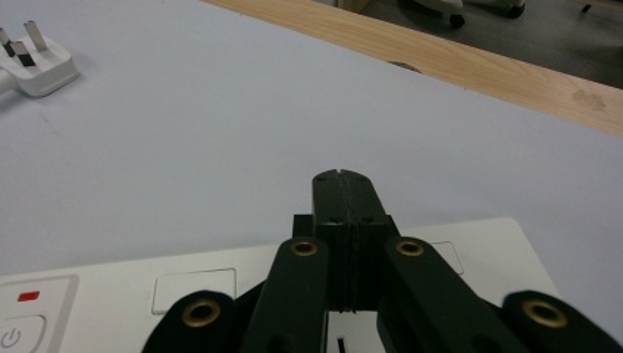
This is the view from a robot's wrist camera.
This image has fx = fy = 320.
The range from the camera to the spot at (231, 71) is 0.237 meters.
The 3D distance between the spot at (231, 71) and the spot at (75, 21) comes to 0.160 meters.
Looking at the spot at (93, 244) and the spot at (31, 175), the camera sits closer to the spot at (93, 244).
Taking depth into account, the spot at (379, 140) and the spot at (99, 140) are 0.171 meters apart.
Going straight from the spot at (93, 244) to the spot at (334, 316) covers 0.122 meters.
